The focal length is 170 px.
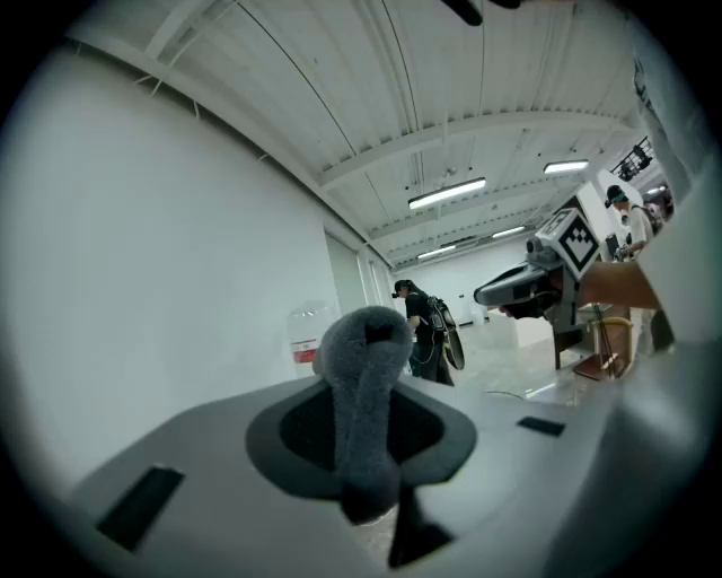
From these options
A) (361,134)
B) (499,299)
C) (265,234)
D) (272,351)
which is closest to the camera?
(499,299)

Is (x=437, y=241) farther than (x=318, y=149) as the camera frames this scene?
Yes

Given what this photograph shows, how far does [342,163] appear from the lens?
1.55 metres

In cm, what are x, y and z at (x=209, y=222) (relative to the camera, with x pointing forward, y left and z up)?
(67.4, 78.3, 34.2)

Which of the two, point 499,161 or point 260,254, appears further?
point 499,161

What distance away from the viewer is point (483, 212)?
128.91 inches

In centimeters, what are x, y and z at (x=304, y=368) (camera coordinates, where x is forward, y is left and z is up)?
(73.1, 26.6, -37.1)

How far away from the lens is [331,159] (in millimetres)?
1499

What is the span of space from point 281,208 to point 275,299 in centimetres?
80.7

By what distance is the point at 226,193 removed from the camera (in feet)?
2.58

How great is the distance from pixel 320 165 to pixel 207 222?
4.438ft

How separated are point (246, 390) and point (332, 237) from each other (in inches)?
87.81

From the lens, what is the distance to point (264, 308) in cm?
90.8

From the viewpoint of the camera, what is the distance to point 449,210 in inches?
110.29

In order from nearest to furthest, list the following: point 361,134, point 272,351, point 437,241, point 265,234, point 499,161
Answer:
point 272,351 → point 265,234 → point 361,134 → point 499,161 → point 437,241

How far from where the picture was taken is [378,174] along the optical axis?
184.4cm

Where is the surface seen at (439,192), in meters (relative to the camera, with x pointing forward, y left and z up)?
(1.922, -1.015, 1.255)

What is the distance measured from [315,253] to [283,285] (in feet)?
1.96

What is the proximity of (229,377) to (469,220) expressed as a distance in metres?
4.91

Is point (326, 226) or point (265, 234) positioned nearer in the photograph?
point (265, 234)

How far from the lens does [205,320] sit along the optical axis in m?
0.58

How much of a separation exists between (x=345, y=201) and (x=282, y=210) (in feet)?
3.93

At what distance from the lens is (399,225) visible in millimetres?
3124
